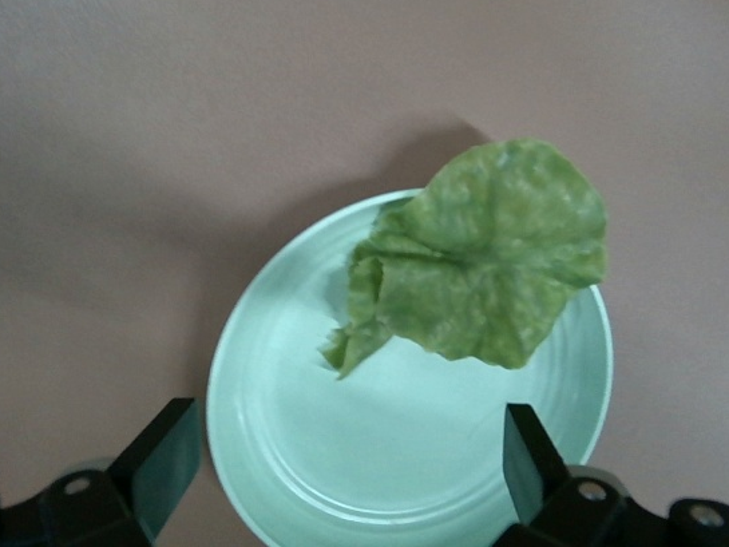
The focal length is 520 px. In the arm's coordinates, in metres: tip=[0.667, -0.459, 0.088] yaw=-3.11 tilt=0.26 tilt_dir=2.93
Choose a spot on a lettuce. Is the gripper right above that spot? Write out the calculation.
Lettuce: at (468, 269)
Going straight down, the gripper lands at: (319, 337)
Offset right in the picture ~ 0.069 m
Offset up in the picture ~ 0.032 m
Picture right, in the arm's axes = (cos(yaw), sin(yaw)) = (cos(-3.11), sin(-3.11)) = (-1.000, -0.032)
Picture up, in the arm's axes = (-sin(yaw), cos(yaw)) = (0.032, -1.000)
Move = offset right * picture right + offset up * picture up = 0.069 * (-1.000, -0.032) + 0.032 * (0.032, -1.000) = (-0.068, -0.034) m
Target = tip + move = (0.667, -0.459) + (-0.068, -0.034) = (0.599, -0.493) m
Length of the move = sqrt((-0.068)**2 + (-0.034)**2) = 0.076 m
Lined up (within 0.02 m)? 0.076 >= 0.02, so no
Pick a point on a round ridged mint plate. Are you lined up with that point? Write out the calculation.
Round ridged mint plate: at (379, 456)
Going straight down, the gripper lands at: (319, 337)
Offset right in the picture ~ 0.028 m
Offset up in the picture ~ -0.067 m
Picture right, in the arm's axes = (cos(yaw), sin(yaw)) = (cos(-3.11), sin(-3.11)) = (-1.000, -0.032)
Picture up, in the arm's axes = (-sin(yaw), cos(yaw)) = (0.032, -1.000)
Move = offset right * picture right + offset up * picture up = 0.028 * (-1.000, -0.032) + (-0.067) * (0.032, -1.000) = (-0.030, 0.066) m
Target = tip + move = (0.667, -0.459) + (-0.030, 0.066) = (0.637, -0.393) m
Length of the move = sqrt((-0.030)**2 + 0.066**2) = 0.072 m
Lined up (within 0.02 m)? 0.072 >= 0.02, so no
